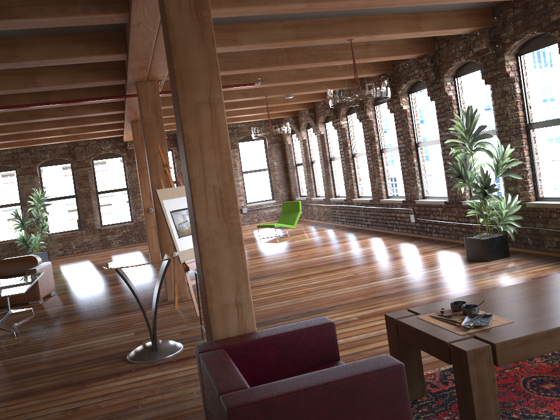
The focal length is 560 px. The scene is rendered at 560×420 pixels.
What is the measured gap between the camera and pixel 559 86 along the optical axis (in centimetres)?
686

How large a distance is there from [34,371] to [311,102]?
1053 cm

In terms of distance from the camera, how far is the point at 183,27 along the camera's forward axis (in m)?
3.43

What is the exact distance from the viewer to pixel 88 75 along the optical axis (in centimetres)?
742

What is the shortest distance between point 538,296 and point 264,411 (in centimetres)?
206

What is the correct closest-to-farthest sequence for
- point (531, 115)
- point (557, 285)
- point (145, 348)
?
point (557, 285), point (145, 348), point (531, 115)

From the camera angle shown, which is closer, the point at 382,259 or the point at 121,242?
the point at 382,259

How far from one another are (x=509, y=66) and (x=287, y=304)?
4.35 metres

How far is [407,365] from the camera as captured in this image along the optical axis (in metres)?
3.58

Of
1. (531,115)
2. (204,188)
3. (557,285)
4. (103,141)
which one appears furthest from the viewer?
(103,141)

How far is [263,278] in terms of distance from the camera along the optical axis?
856cm

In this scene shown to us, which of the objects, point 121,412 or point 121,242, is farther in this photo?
point 121,242

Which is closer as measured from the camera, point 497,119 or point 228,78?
point 497,119

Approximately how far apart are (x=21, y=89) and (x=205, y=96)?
4.88m

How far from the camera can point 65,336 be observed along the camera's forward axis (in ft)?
21.9

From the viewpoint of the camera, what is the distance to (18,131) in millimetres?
11246

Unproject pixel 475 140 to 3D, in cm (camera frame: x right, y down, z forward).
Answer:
(257, -91, 728)

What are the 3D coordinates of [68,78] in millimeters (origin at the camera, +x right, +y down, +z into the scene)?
(-2833, -1760, 7349)

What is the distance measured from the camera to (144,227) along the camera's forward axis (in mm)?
16680

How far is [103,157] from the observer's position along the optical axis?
16.4 meters

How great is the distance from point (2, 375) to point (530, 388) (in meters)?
4.69

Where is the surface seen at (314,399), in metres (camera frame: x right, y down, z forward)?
(0.15, 0.84, 2.54)

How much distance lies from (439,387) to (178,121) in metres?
2.44
